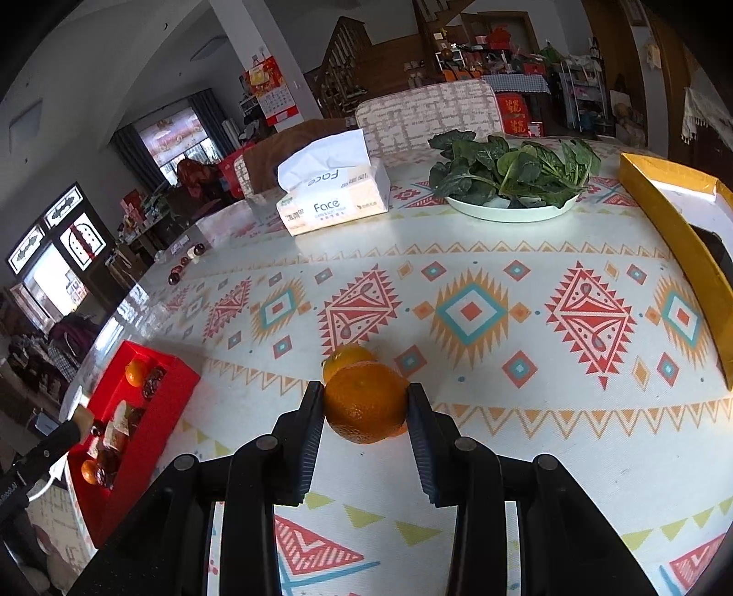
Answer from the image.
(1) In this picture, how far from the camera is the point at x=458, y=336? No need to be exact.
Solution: 0.18 meters
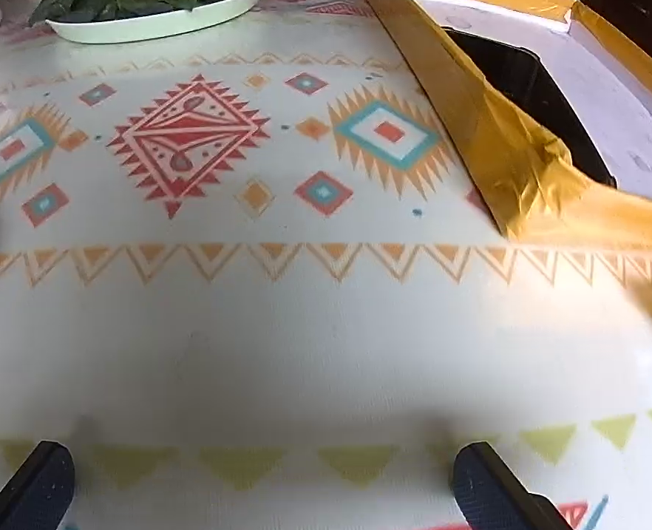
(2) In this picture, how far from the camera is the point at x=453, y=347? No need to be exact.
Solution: 0.14 meters
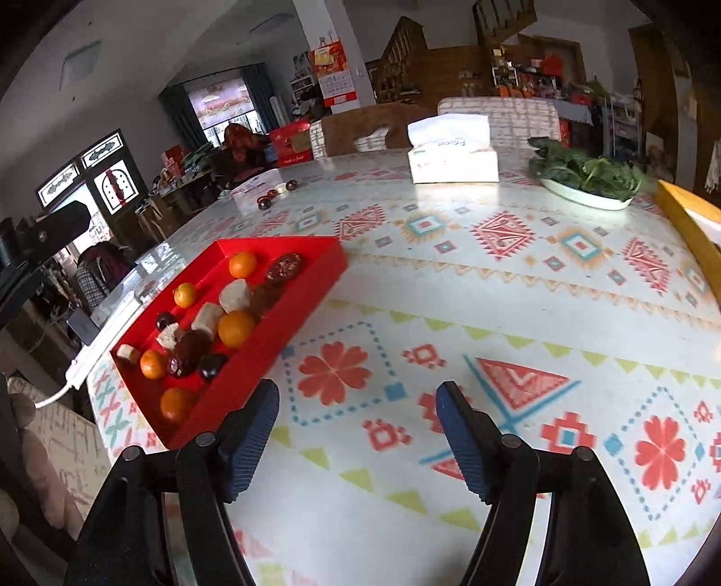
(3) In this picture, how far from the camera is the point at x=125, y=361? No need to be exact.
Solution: 0.25 meters
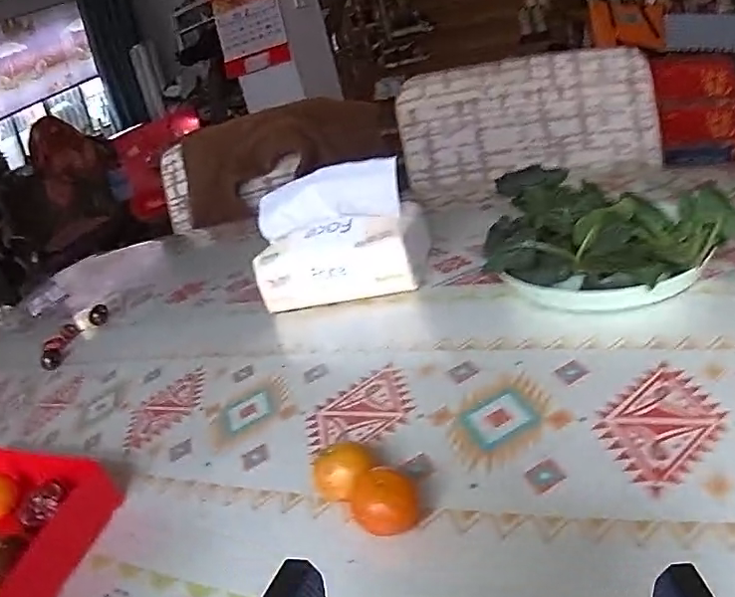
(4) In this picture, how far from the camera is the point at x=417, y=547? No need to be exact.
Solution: 0.27 meters
